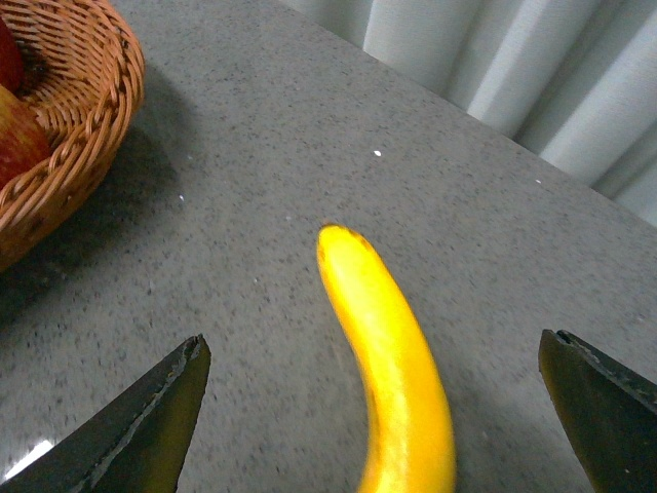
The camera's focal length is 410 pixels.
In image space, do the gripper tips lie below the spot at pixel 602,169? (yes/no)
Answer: Yes.
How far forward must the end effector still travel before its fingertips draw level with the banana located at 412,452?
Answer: Around 33 millimeters.
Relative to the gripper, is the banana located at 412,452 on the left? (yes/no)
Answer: No.
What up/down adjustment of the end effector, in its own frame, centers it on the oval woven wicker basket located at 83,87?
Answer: 24 millimeters up.
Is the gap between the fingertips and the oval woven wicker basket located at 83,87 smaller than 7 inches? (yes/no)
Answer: No.
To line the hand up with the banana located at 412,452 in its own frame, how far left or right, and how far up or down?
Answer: 28 millimeters right, then 93 millimeters down.
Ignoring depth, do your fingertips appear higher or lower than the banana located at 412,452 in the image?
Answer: Higher.
